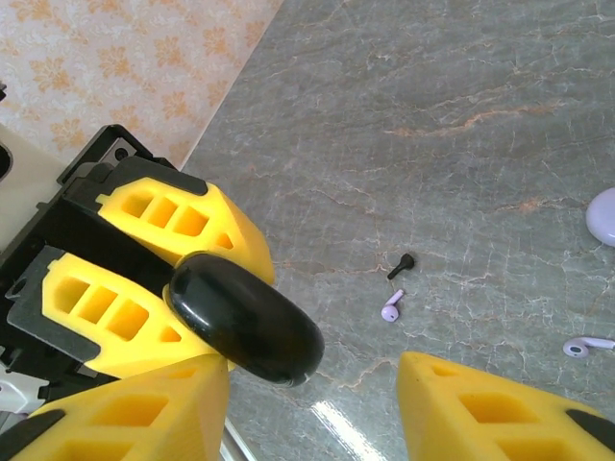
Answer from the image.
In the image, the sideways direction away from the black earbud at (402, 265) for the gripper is left.
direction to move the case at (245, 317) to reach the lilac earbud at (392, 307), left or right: right
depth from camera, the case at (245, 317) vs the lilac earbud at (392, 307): closer
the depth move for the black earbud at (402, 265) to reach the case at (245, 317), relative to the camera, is closer
